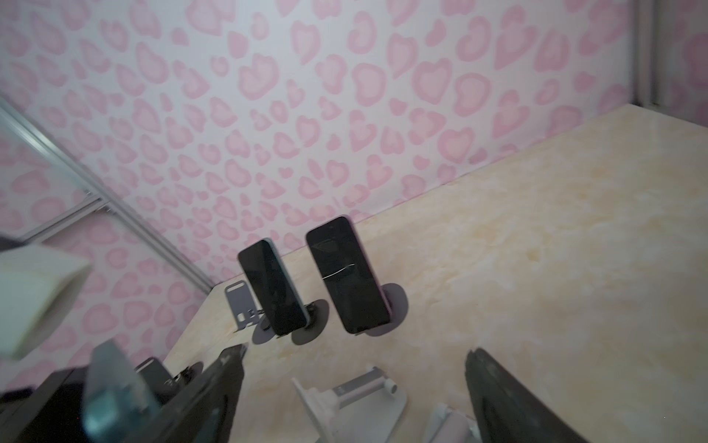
Considering only the image's vertical axis, to reach the white stand at (355, 412), which way does the phone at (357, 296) need to move? Down.
do the fingertips undershoot the phone when the gripper goes 30 centimetres forward? True or false? False.
Say right or left: where is the phone relative to the gripper jaws in the photo? Right.
Picture the gripper moving 4.4 centimetres forward the way it points: would its fingertips end up short of the white stand at (355, 412)? True or false? True.
